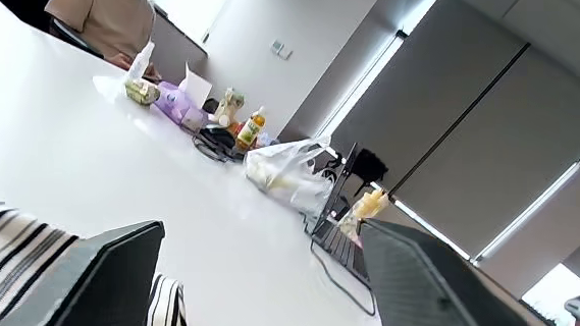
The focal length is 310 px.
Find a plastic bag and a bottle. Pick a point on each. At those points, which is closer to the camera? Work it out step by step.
Plastic bag: at (278, 169), depth ≈ 81.8 cm
Bottle: at (247, 137), depth ≈ 109.3 cm
Depths: 81.8 < 109.3
Closer: plastic bag
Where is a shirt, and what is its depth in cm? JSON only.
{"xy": [90, 1], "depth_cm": 127.7}
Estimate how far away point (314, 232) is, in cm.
76.1
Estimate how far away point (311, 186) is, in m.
0.816
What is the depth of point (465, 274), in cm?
6.3
